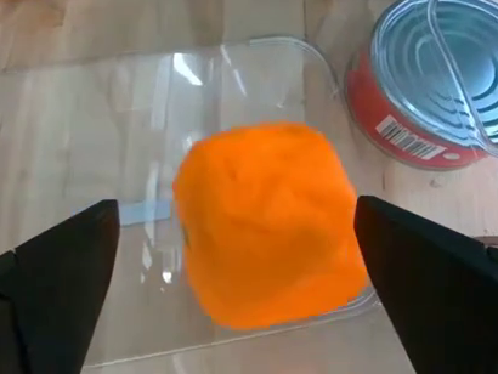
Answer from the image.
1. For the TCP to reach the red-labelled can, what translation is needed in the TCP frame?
8.5 cm to the right, 2.6 cm up and 9.7 cm forward
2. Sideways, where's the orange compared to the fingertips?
1.0 cm to the right
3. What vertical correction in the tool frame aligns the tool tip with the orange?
1.0 cm down
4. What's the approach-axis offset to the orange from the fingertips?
1.7 cm
